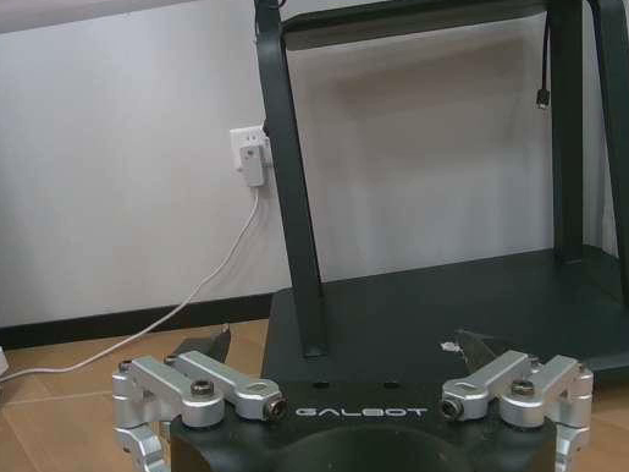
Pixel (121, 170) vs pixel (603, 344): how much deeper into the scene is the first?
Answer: 14.0 inches
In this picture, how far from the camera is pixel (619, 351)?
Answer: 25.7 inches
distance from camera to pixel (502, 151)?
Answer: 39.4 inches
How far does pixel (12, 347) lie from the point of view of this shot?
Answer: 45.3 inches
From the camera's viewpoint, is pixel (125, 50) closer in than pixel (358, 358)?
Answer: nope
